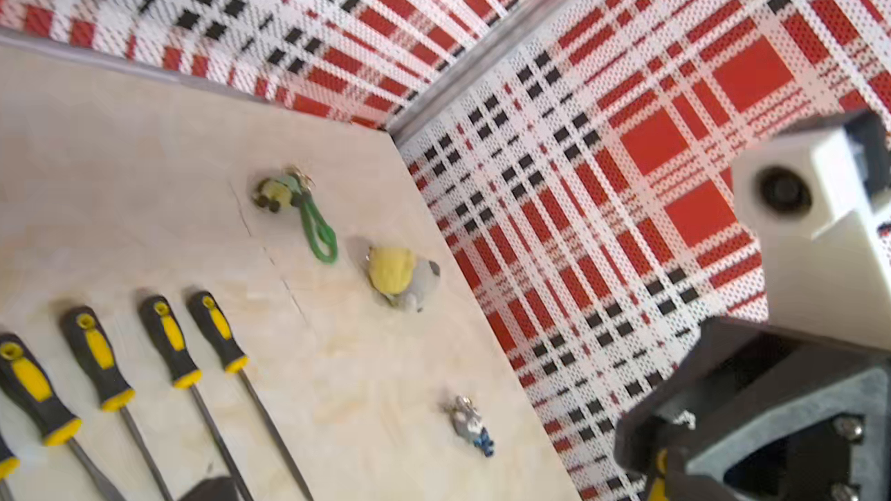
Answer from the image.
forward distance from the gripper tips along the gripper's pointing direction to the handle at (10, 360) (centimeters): 12.4
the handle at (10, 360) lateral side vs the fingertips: left
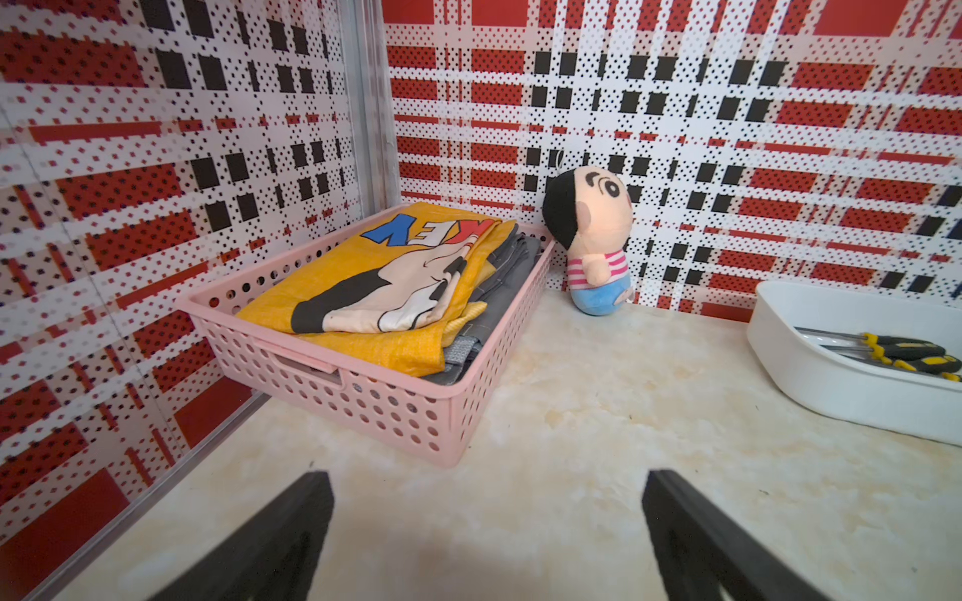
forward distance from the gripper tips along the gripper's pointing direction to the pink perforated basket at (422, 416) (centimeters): 10.4
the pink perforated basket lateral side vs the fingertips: left
